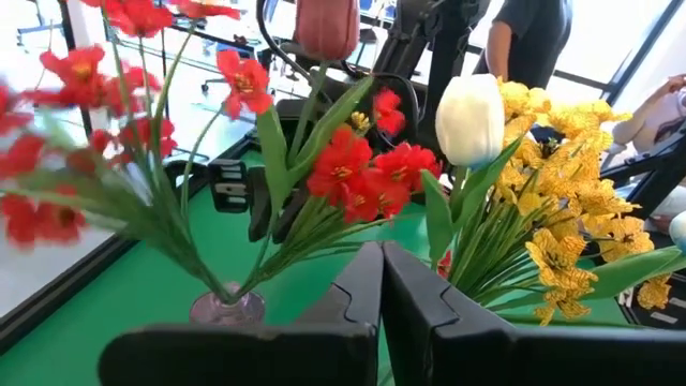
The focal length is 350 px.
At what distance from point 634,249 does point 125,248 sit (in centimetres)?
51.0

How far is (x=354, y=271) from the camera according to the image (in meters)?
0.080

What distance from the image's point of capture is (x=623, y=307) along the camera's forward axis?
0.567 meters

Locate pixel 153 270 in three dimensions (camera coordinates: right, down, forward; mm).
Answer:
(-234, 90, 419)

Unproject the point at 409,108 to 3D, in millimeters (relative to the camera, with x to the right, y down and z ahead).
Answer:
(79, -109, 431)

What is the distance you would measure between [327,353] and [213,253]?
0.469 m

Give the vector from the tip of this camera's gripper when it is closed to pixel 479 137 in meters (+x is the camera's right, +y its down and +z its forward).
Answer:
(0.057, -0.049, 0.066)

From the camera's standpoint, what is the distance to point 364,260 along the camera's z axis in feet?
0.289

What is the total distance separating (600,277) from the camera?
18.6 centimetres

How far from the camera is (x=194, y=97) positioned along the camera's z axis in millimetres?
2749

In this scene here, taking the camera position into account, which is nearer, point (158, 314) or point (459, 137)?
point (459, 137)

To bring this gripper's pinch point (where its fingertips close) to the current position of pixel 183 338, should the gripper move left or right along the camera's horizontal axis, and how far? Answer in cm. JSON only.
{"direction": "left", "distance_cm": 2.6}

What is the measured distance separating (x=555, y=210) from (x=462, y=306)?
184 mm

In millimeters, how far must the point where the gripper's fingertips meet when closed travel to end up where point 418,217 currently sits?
557

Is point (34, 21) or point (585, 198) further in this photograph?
point (34, 21)

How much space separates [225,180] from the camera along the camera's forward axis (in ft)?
1.120

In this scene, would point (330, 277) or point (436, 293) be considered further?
point (330, 277)

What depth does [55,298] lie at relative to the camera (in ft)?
1.141

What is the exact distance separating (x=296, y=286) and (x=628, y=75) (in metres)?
3.327

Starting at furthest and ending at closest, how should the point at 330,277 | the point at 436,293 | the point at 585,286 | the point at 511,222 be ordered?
1. the point at 330,277
2. the point at 511,222
3. the point at 585,286
4. the point at 436,293

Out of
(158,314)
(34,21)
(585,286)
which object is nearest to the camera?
(585,286)

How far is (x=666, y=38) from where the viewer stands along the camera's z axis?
246.3 centimetres

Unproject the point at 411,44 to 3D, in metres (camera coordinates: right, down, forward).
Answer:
(0.076, -0.179, 0.408)

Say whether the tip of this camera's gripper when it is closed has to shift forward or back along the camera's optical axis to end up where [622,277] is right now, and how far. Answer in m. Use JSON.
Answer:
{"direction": "forward", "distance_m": 0.073}

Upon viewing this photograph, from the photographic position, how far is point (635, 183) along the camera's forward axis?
0.582m

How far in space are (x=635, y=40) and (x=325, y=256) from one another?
3301 mm

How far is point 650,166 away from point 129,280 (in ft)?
2.537
